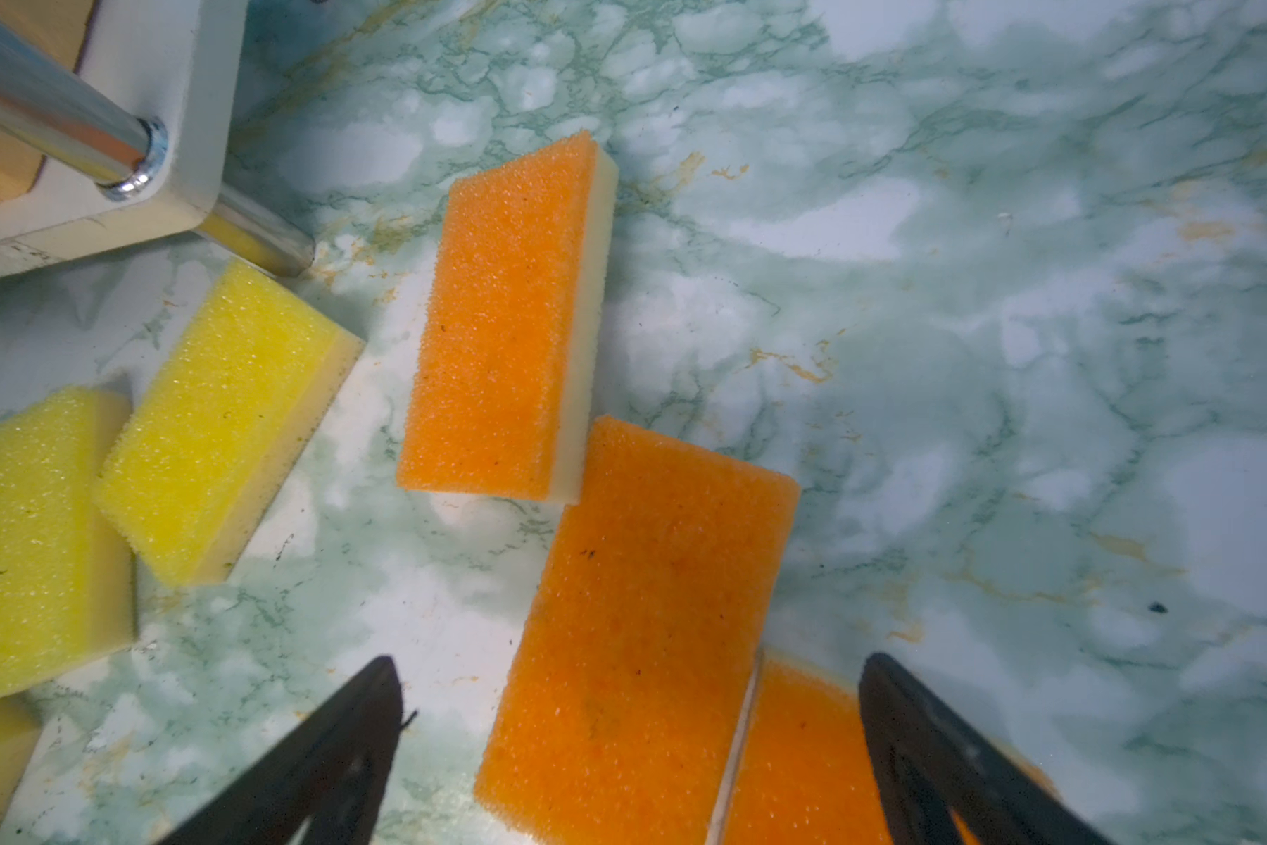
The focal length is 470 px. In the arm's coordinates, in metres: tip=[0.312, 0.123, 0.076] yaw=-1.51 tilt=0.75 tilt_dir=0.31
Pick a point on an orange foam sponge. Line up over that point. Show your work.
Orange foam sponge: at (635, 655)
Where the gripper would land: (657, 635)
Offset right in the image ~ -0.006 m
Offset up in the image ~ -0.006 m
Image right, in the arm's axes = (cos(yaw), sin(yaw)) = (cos(-1.51), sin(-1.51)) = (0.061, -0.998)
Image up, in the arm's axes = (-sin(yaw), cos(yaw)) = (0.998, 0.061)
Move = offset right * image right + offset up * image up = -0.006 * (0.061, -0.998) + (-0.006) * (0.998, 0.061) = (-0.006, 0.006) m
Goal = tip + move = (0.312, 0.123) + (-0.006, 0.006) = (0.306, 0.129) m
Length of the move = sqrt((-0.006)**2 + 0.006**2) = 0.008 m
Lined up to begin with (within 0.02 m)? 0.008 < 0.02, so yes
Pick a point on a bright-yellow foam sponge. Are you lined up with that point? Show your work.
Bright-yellow foam sponge: at (222, 424)
Where the gripper would land: (657, 635)
Offset right in the image ~ -0.178 m
Offset up in the image ~ 0.069 m
Image right, in the arm's axes = (cos(yaw), sin(yaw)) = (cos(-1.51), sin(-1.51)) = (0.061, -0.998)
Image up, in the arm's axes = (-sin(yaw), cos(yaw)) = (0.998, 0.061)
Move = offset right * image right + offset up * image up = -0.178 * (0.061, -0.998) + 0.069 * (0.998, 0.061) = (0.058, 0.182) m
Goal = tip + move = (0.312, 0.123) + (0.058, 0.182) = (0.370, 0.305) m
Length of the move = sqrt(0.058**2 + 0.182**2) = 0.191 m
Lined up (within 0.02 m)? 0.191 >= 0.02, so no
